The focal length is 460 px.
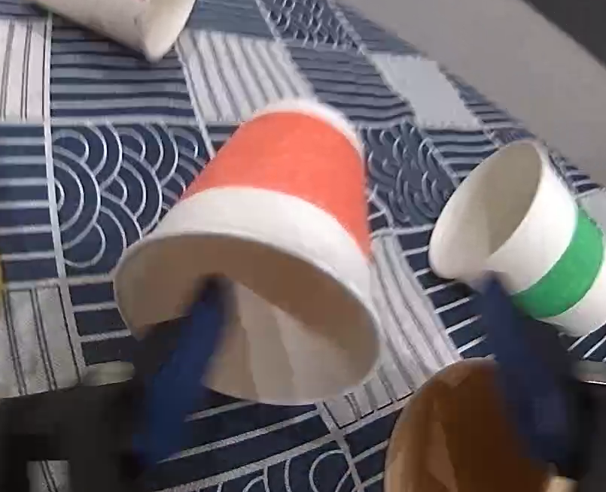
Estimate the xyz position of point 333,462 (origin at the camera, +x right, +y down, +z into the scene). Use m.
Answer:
(0.009, 0.076, 0.149)

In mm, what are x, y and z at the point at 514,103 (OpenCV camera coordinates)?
(425, -278, 830)

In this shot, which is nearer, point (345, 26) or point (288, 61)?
point (288, 61)

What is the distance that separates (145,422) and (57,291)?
8.5 cm

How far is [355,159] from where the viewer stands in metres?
0.153

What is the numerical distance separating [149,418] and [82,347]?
7.1 centimetres

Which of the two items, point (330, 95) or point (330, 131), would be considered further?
point (330, 95)

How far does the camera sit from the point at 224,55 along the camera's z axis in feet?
0.805

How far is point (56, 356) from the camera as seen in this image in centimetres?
13.0

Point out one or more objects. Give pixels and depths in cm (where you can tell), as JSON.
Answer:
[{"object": "orange-and-white cup", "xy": [275, 206], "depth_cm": 10.8}, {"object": "brown cup", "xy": [470, 469]}, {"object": "green-banded cup", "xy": [546, 251], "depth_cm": 17.5}]

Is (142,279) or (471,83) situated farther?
(471,83)

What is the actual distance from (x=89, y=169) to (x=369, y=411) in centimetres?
14.3

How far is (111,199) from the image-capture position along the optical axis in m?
0.169

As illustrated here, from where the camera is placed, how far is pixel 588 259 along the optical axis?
18.3 centimetres

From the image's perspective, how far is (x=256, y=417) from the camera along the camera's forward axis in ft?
0.487

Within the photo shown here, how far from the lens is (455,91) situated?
1.120 feet

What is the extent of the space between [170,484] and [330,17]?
32.3 cm

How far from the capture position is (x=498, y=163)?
0.708ft
